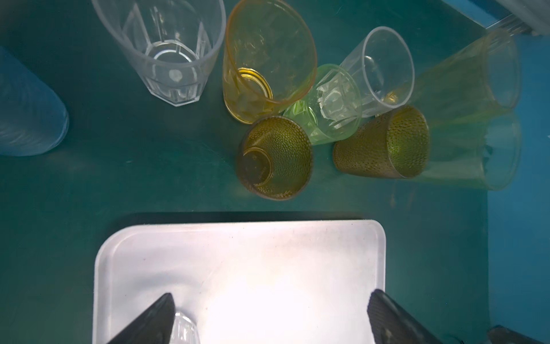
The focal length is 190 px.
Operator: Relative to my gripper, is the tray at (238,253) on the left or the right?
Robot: Left
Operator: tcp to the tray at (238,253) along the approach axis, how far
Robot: 116 mm
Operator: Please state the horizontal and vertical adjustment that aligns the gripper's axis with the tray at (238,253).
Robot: Left: 39 mm / down: 84 mm
